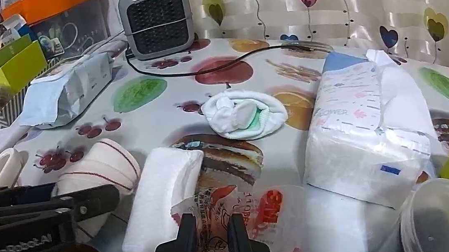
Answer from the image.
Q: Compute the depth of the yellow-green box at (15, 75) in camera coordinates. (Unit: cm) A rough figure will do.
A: 40 centimetres
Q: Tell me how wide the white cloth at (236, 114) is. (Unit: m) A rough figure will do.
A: 0.04 metres
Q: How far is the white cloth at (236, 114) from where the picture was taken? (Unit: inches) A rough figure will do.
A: 8 inches
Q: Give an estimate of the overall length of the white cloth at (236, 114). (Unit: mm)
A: 75 millimetres
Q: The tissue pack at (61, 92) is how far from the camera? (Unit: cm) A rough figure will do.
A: 28 centimetres
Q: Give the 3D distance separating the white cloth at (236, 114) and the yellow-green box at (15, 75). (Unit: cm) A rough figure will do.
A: 49 centimetres
